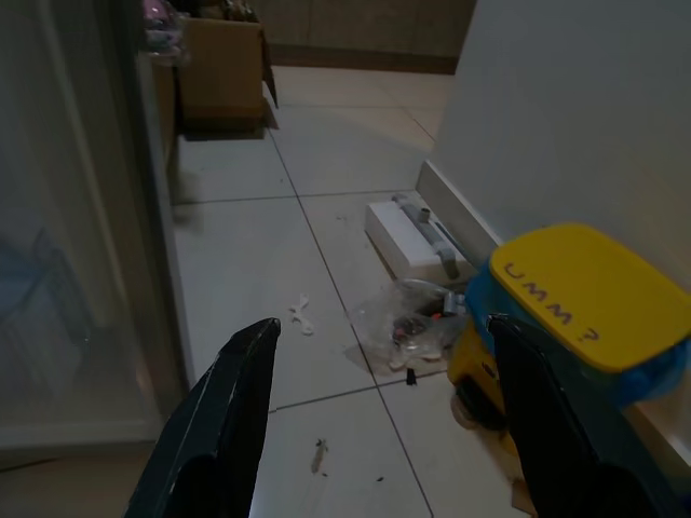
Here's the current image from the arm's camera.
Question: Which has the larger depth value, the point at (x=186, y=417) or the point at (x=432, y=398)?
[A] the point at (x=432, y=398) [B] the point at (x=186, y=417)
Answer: A

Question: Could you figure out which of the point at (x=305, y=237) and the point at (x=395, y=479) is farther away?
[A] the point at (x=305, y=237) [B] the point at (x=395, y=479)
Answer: A

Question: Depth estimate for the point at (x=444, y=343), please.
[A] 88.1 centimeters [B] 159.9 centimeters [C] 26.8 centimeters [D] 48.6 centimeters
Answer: A

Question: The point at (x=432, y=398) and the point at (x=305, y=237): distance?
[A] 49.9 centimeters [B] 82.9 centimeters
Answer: A

